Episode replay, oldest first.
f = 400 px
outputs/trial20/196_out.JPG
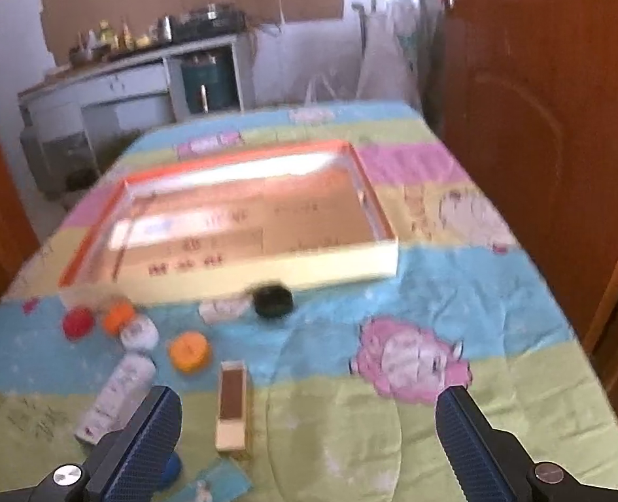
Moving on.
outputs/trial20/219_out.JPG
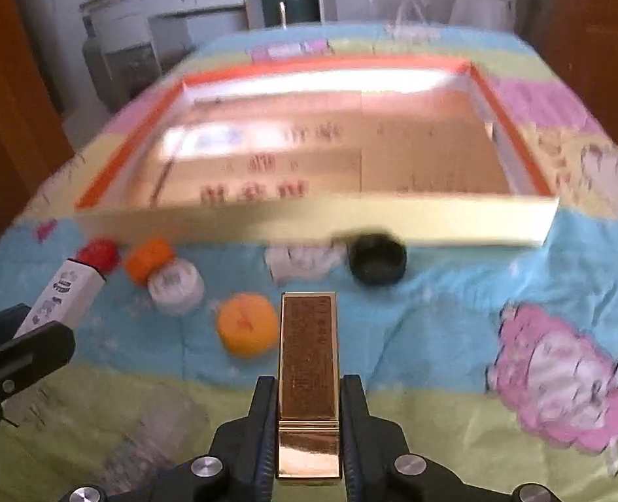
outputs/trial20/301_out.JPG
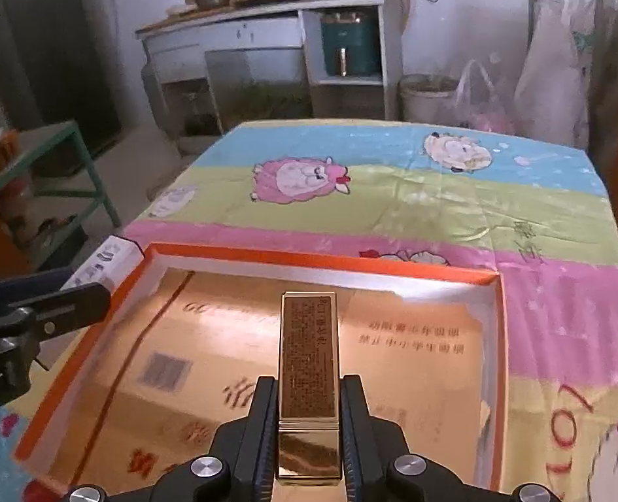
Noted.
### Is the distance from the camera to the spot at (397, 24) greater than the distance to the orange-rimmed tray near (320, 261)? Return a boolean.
True

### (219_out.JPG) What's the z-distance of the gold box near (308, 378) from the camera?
Its depth is about 4.3 inches.

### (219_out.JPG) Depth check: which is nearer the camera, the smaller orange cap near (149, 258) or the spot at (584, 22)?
That's the smaller orange cap near (149, 258).

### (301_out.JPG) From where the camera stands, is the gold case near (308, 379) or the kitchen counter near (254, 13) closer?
The gold case, it seems.

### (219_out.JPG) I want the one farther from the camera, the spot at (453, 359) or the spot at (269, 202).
The spot at (269, 202) is deeper.

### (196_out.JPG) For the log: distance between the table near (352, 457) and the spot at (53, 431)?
Roughly 8.2 inches in a straight line.

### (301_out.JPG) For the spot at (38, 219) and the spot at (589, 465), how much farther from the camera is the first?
The spot at (38, 219) sits 62.5 inches further back.

